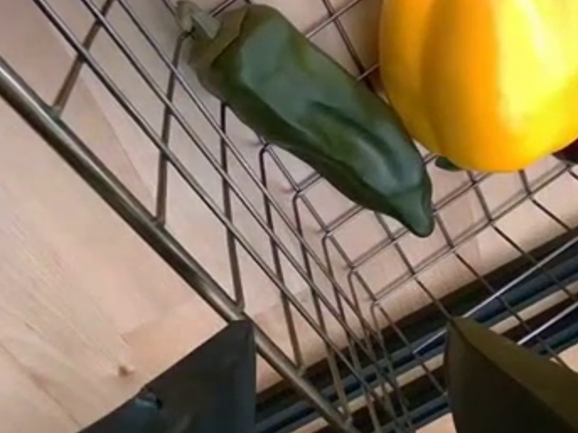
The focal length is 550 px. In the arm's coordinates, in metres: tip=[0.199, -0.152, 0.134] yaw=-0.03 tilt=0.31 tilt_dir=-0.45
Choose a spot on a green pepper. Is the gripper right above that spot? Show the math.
Green pepper: pixel (310, 106)
Where the gripper would land: (217, 148)
Gap right in the image ≈ 0.026 m
Gap up in the image ≈ 0.026 m
Image right, in the arm's axes = (cos(yaw), sin(yaw)) = (cos(-0.03), sin(-0.03)) = (1.000, -0.030)
Image up, in the arm's axes = (-sin(yaw), cos(yaw)) = (0.030, 1.000)
Move = gap right × image right + gap up × image up = 0.026 × (1.000, -0.030) + 0.026 × (0.030, 1.000) = (0.027, 0.025) m
Target = tip + move = (0.199, -0.152) + (0.027, 0.025) = (0.226, -0.127) m
Length of the move = √(0.027² + 0.025²) = 0.037 m
Lined up (within 0.02 m)? 0.037 ≥ 0.02, so no
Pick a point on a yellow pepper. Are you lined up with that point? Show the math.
Yellow pepper: pixel (494, 56)
Where the gripper would land: (217, 148)
Gap right in the image ≈ 0.081 m
Gap up in the image ≈ 0.043 m
Image right, in the arm's axes = (cos(yaw), sin(yaw)) = (cos(-0.03), sin(-0.03)) = (1.000, -0.030)
Image up, in the arm's axes = (-sin(yaw), cos(yaw)) = (0.030, 1.000)
Move = gap right × image right + gap up × image up = 0.081 × (1.000, -0.030) + 0.043 × (0.030, 1.000) = (0.082, 0.041) m
Target = tip + move = (0.199, -0.152) + (0.082, 0.041) = (0.281, -0.111) m
Length of the move = √(0.082² + 0.041²) = 0.092 m
Lined up (within 0.02 m)? 0.092 ≥ 0.02, so no
